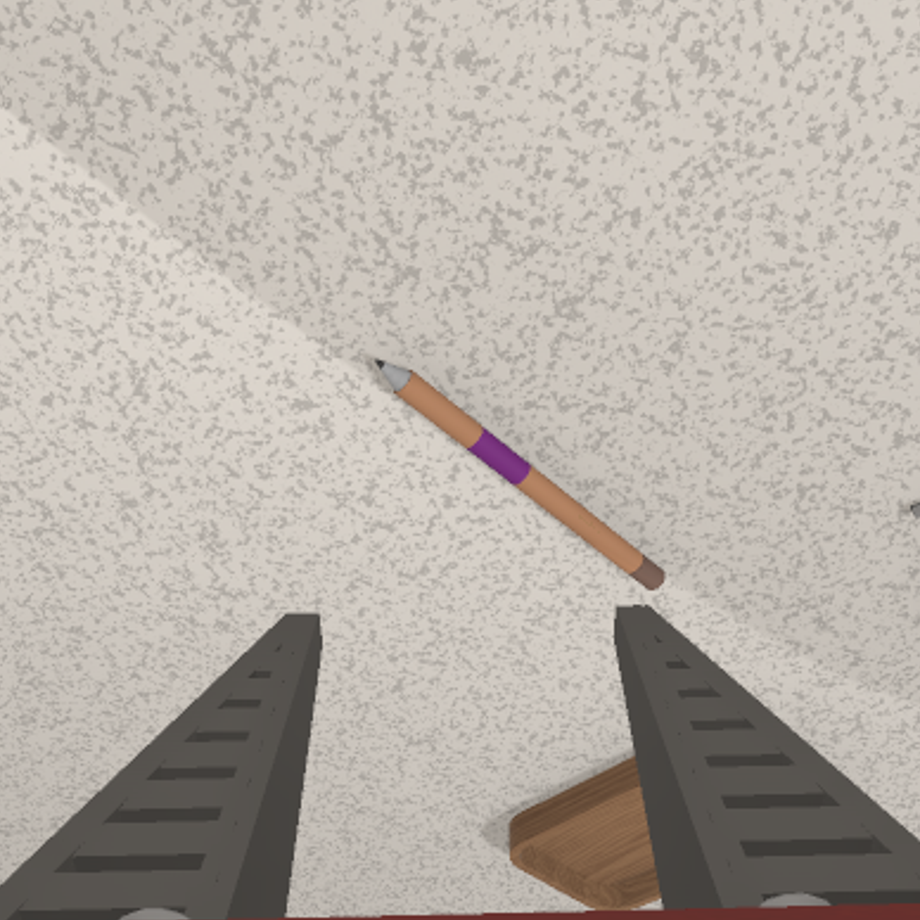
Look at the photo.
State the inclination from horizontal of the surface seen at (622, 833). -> 0°
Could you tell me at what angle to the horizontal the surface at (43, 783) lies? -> 0°
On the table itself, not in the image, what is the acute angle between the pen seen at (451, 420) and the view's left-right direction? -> 44°
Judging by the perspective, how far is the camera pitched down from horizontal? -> 51°
